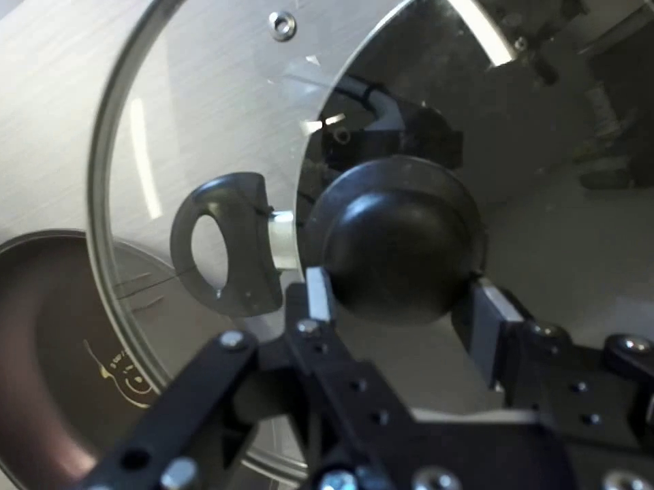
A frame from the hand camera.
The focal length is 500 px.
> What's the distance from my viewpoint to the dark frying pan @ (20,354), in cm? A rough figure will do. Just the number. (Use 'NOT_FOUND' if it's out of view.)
46
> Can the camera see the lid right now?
Yes.
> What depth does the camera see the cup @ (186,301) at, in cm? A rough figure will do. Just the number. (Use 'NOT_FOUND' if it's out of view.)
NOT_FOUND
